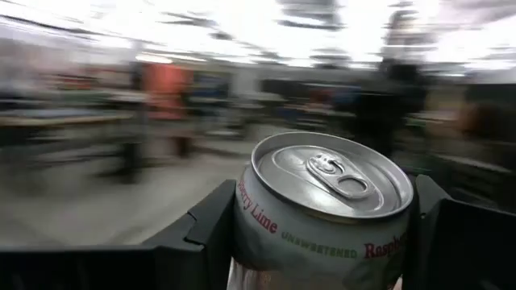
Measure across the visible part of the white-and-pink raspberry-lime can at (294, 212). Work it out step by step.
Real size ≈ 5.7 cm
Edges: (233, 207), (407, 223)
Size in pixels = √((407 - 233)² + (223 - 207)²) = 175 px
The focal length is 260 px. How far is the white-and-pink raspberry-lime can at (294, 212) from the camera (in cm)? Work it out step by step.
Distance from the camera = focal length × real size / size in pixels = 260 × 5.7 / 175 = 8.5 cm
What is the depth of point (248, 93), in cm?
548.9
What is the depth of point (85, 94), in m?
3.487
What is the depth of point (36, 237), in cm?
218.1
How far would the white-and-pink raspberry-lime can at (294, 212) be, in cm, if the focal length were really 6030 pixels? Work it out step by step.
Distance from the camera = focal length × real size / size in pixels = 6030 × 5.7 / 175 = 196.4 cm
